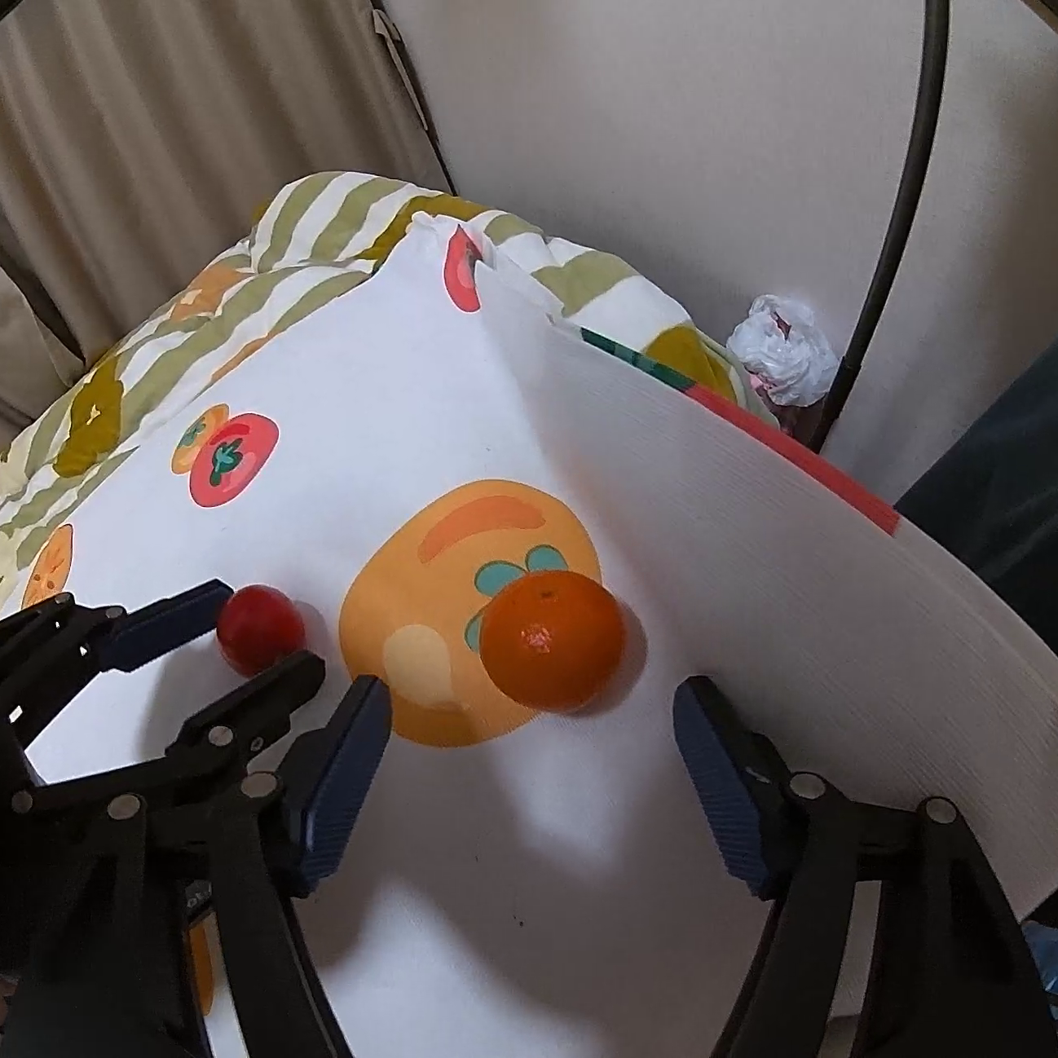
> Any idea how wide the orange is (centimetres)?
3.8 centimeters
